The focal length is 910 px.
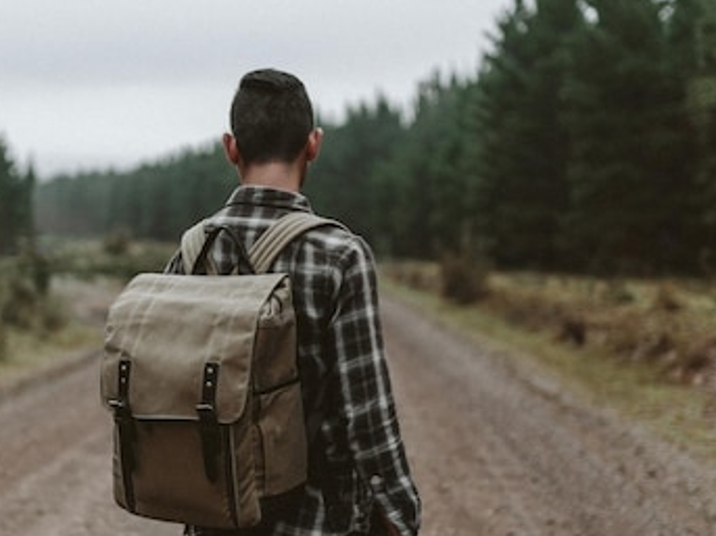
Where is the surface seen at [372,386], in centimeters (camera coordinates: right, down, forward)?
(3, 27, 205)

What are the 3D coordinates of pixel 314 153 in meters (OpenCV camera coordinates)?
(-0.11, -0.28, 2.23)

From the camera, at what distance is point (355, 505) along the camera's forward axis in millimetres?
2112

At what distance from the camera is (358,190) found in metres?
74.5

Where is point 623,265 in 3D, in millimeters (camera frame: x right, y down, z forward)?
(7302, -32, 26214)

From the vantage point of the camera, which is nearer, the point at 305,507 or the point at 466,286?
the point at 305,507

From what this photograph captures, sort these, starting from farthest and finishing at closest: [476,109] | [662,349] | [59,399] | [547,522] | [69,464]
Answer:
[476,109] → [662,349] → [59,399] → [69,464] → [547,522]

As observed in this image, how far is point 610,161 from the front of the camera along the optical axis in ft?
86.2

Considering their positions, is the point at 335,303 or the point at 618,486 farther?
the point at 618,486

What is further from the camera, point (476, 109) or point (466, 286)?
point (476, 109)

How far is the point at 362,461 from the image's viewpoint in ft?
6.71

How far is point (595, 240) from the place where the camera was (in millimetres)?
28027

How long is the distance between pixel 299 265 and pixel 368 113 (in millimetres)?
78769

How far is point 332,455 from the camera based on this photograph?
2.10 metres

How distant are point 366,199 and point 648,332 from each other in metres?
60.3

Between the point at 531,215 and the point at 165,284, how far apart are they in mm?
29603

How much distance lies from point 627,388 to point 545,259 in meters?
21.2

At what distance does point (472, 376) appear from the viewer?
41.8ft

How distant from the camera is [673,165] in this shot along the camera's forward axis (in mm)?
26909

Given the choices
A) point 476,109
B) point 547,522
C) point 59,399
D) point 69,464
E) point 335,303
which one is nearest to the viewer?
point 335,303

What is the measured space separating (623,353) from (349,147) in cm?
6409

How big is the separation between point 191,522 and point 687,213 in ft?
88.4

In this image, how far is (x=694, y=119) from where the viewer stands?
2401 centimetres
